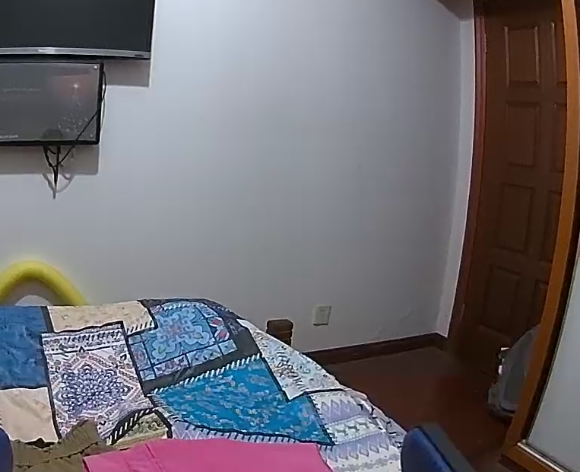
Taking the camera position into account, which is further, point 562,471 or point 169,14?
point 169,14

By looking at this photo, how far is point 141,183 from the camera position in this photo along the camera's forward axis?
1652mm

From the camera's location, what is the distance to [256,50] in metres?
1.801

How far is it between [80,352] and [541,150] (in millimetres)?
2167

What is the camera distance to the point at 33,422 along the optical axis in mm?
639

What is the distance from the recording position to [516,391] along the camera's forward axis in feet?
5.687

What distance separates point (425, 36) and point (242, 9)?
1.063m

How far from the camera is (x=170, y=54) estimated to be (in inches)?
63.99

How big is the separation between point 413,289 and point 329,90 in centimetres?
115.1

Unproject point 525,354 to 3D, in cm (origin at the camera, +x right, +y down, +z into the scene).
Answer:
(105.0, 47.1, 181.4)

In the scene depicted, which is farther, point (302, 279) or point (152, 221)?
point (302, 279)

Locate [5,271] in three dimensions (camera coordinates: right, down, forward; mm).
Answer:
(-996, 104, 1426)

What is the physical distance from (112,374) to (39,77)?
3.560ft

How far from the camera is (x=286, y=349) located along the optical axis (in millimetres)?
868

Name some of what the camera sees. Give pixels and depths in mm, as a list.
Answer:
- patchwork bedspread (68, 368): 764 mm

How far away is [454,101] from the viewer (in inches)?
96.44

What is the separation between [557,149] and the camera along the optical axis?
196.4cm

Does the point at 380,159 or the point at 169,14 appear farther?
the point at 380,159
